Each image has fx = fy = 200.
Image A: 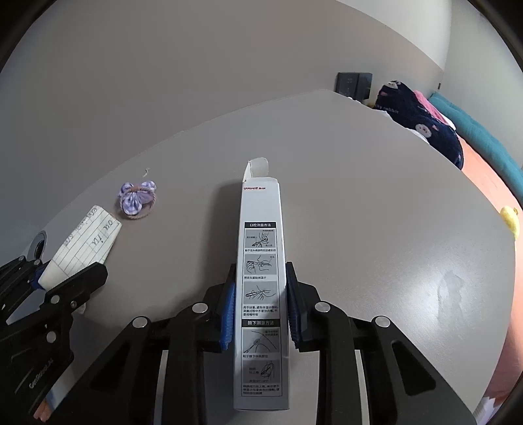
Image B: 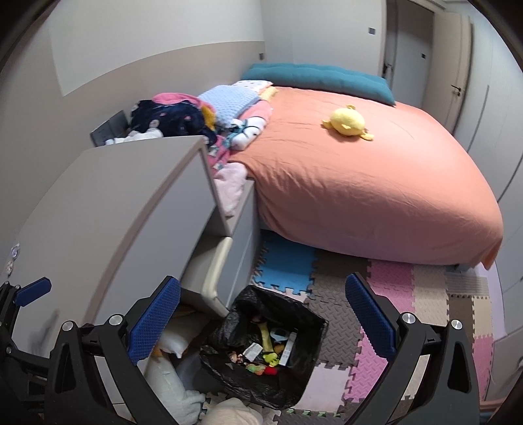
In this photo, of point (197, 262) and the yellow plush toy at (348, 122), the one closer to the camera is point (197, 262).
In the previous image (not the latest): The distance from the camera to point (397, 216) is 16cm.
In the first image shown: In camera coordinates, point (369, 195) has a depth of 17cm.
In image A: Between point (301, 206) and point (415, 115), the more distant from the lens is point (415, 115).
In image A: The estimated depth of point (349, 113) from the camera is 28cm.
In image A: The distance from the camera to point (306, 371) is 9cm.
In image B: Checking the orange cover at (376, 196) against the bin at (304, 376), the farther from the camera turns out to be the orange cover.
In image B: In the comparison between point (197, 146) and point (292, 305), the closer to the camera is point (197, 146).
